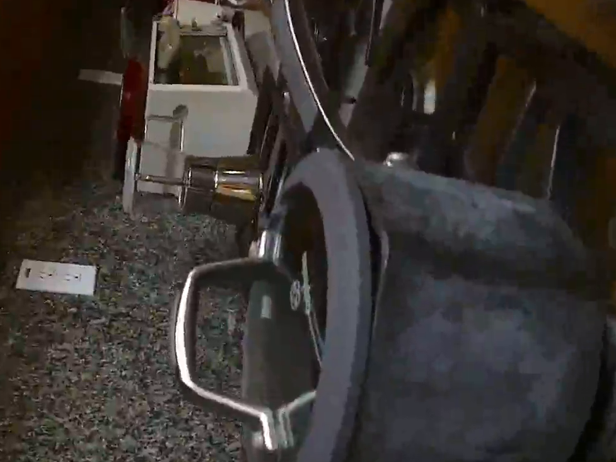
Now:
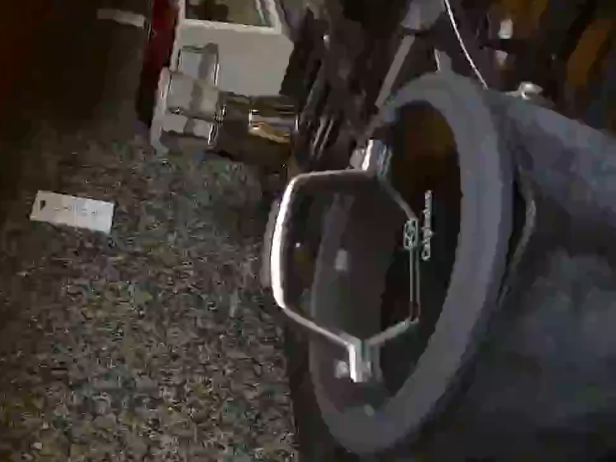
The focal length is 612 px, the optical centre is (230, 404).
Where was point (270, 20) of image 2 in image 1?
[236, 76]
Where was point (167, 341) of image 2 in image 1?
[149, 400]
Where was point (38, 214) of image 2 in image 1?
[23, 283]
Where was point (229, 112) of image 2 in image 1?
[195, 175]
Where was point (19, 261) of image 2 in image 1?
[6, 330]
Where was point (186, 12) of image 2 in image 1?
[155, 77]
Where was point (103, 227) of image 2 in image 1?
[86, 291]
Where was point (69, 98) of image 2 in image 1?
[52, 164]
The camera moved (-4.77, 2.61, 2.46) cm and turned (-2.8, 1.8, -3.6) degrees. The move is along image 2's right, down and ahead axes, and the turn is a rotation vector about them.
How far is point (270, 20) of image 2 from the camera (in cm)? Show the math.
Match in image 1: (236, 76)
Lens distortion: too large to triangulate
Depth ≈ 95.0 cm
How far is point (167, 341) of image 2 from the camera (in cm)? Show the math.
Match in image 1: (149, 400)
Lens distortion: small
Without the rotation = (149, 400) rotated by (2.8, -1.8, 3.6) degrees = (131, 364)
Shift in x = 131 − 167 = -36 px
Pixels from centre = 131 − 230 = -99 px
Depth = (focal length × move right − pixels from centre × move ahead) ÷ shift = (612 × (-4.77) − (-99) × 2.46) ÷ (-36) = (-2919.24 − (-243.54)) ÷ (-36) = -2675.7 ÷ (-36) = 74.3 cm
